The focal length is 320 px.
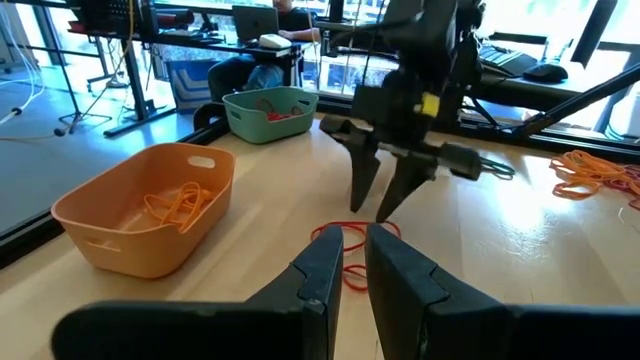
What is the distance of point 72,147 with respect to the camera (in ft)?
7.172

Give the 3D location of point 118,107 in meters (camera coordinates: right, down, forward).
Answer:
(-1.803, -0.668, 2.831)

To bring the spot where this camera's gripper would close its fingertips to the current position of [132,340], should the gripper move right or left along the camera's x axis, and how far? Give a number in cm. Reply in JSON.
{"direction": "left", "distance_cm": 3.1}

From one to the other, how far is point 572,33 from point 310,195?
2.714 meters

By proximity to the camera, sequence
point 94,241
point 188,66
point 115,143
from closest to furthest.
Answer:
point 94,241 → point 115,143 → point 188,66

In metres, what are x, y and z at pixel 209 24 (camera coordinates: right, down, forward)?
(-0.790, -1.105, 2.240)

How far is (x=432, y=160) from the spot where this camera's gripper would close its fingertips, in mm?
222

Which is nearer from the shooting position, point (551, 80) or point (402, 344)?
point (402, 344)

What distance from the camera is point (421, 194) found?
42.1 centimetres

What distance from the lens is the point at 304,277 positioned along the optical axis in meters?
0.068

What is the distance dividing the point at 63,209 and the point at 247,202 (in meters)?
0.171

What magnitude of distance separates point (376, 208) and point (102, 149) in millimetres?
2399

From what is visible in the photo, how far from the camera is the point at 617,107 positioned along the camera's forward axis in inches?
102.19

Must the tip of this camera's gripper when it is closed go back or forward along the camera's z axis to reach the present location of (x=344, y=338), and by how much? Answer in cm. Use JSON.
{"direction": "forward", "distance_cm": 12.6}

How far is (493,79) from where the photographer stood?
31.77 inches

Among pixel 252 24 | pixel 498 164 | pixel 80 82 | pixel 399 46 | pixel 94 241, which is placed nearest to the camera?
pixel 94 241

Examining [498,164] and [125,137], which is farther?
[125,137]

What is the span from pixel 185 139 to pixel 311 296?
476 mm

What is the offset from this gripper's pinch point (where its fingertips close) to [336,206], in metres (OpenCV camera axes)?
(0.006, 0.008, 0.275)

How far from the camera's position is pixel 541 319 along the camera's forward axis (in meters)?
0.035

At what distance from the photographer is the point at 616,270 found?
319 millimetres

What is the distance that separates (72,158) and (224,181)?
7.426ft

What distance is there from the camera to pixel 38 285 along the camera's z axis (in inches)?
10.11

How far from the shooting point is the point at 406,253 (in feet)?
0.271

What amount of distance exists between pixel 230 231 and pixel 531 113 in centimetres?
80.1

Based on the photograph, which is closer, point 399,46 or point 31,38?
point 399,46

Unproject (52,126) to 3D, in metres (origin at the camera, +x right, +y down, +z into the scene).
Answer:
(-2.069, -0.434, 2.452)
